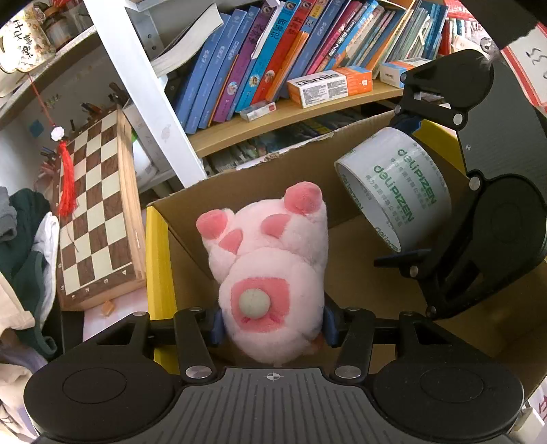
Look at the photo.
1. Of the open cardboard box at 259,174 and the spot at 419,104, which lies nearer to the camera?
the spot at 419,104
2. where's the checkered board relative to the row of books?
The checkered board is to the left of the row of books.
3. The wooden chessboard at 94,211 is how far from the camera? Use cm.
26.2 cm
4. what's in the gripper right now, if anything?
A pink plush toy.
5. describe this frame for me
Black gripper fingers hold a pink plush toy over an open cardboard box that also has a white cylinder with green print, with a shelf of books and a checkered board behind.
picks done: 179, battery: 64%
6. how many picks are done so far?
179 picks are done so far.
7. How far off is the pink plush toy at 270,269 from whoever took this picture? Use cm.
11.1 cm
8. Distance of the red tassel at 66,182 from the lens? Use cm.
27.1 cm
